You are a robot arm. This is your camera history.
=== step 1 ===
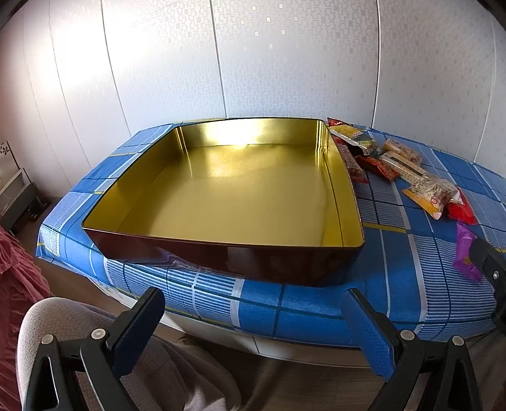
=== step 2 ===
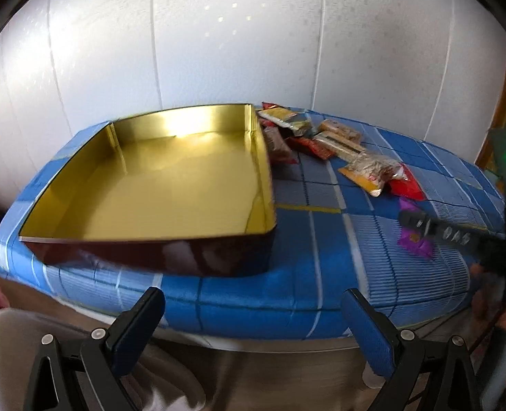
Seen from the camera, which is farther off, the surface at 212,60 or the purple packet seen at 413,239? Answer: Between the surface at 212,60 and the purple packet seen at 413,239, the object deeper in the scene is the surface at 212,60.
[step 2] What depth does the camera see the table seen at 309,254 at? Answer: From where the picture was taken, the table seen at 309,254 is about 6.9 inches away.
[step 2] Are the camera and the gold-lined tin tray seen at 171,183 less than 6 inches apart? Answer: no
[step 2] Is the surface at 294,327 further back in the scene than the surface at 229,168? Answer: no
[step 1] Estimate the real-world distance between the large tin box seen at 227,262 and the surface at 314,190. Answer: The distance from the large tin box seen at 227,262 to the surface at 314,190 is 6.2 inches.
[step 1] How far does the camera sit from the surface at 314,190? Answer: The estimated depth of the surface at 314,190 from the camera is 10.2 inches.
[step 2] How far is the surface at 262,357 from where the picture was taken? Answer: Seen from the camera, the surface at 262,357 lies at a depth of 17.1 inches.
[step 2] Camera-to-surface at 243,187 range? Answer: The camera sees the surface at 243,187 at a depth of 9.4 inches.
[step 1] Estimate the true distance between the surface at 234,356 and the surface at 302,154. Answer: The 3D distance between the surface at 234,356 and the surface at 302,154 comes to 19.8 inches.
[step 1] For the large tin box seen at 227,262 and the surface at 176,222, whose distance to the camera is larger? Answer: Given the large tin box seen at 227,262 and the surface at 176,222, the farther one from the lens is the surface at 176,222.
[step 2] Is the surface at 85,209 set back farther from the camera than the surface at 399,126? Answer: no
